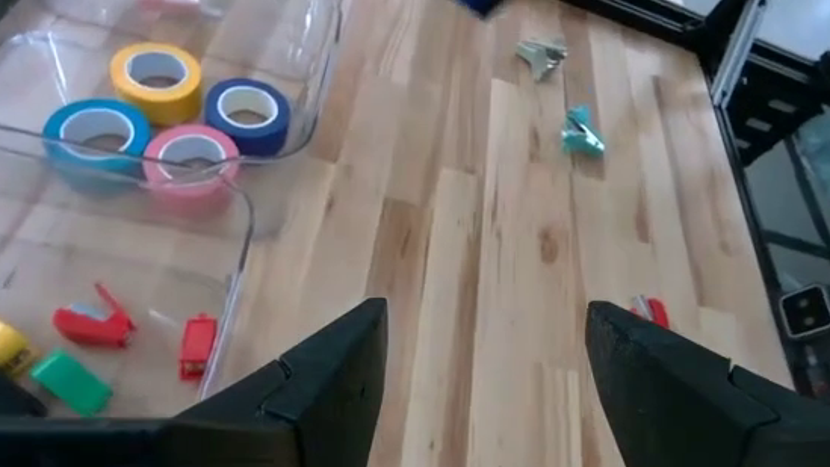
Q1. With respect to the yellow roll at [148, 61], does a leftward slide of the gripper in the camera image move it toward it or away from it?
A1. toward it

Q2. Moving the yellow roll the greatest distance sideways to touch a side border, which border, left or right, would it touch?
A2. right

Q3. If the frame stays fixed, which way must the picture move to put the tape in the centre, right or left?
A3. right

